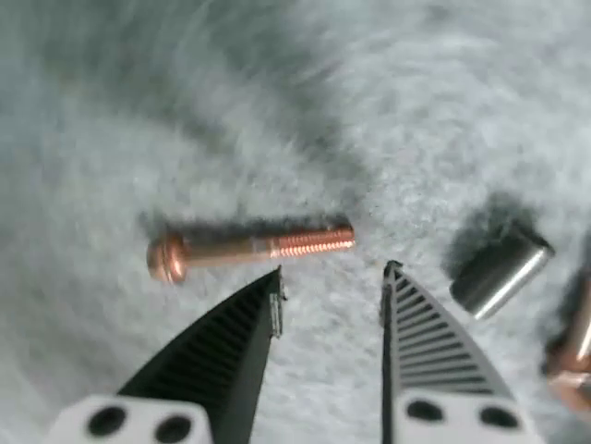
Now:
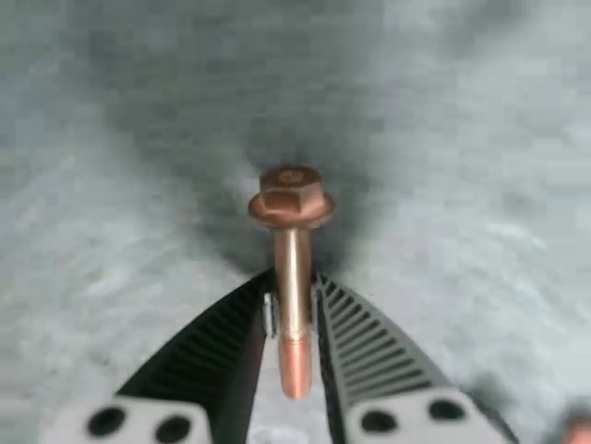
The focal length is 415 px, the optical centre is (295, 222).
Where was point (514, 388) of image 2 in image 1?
[539, 203]
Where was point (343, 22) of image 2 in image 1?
out of view
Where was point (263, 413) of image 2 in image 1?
[330, 289]
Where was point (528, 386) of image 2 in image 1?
[552, 197]
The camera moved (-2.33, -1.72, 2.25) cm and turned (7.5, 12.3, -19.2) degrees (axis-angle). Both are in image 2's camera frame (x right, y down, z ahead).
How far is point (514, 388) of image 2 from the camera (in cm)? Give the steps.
Same point in image 1: (539, 203)
Lens distortion: small
With the camera's turn undone = (539, 203) rotated by (-7.5, -12.3, 19.2) degrees = (420, 317)
Shift in x = 420 − 514 = -94 px
Pixels from centre = 420 − 295 = 125 px
Depth = (focal length × move right − pixels from centre × move ahead) ÷ shift = (415 × (-2.33) − 125 × 2.25) ÷ (-94) = (-966.95 − 281.25) ÷ (-94) = -1248.2 ÷ (-94) = 13.3 cm
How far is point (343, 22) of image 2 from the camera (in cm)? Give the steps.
Same point in image 1: out of view, so can't triangulate
Depth by eye ≈ 9.2 cm
